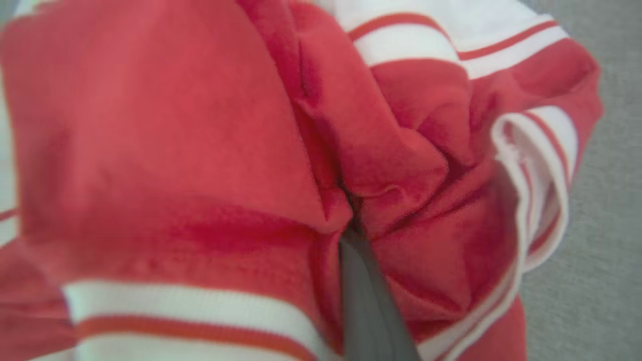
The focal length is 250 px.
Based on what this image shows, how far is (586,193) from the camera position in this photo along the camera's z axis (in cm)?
9.8

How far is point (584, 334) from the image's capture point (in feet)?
0.290

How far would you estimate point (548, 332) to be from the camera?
0.298ft

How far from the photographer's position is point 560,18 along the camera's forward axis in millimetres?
118

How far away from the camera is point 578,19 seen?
117 millimetres

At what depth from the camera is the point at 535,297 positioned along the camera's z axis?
0.308 ft

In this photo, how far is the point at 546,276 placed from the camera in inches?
3.72

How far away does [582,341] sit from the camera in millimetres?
88

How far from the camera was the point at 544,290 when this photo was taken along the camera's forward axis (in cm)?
9.4
